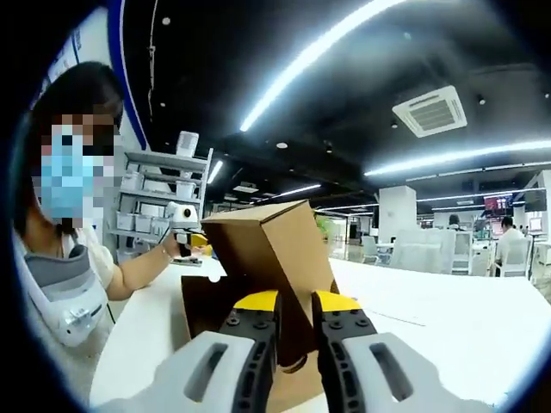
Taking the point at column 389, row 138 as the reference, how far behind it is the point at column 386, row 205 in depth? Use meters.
2.14 m
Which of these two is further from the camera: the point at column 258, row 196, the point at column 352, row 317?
the point at column 258, row 196
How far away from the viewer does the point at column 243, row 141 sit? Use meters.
3.48 m
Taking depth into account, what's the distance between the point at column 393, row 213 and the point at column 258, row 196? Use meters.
4.22 m
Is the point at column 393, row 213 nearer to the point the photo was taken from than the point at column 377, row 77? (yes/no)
no
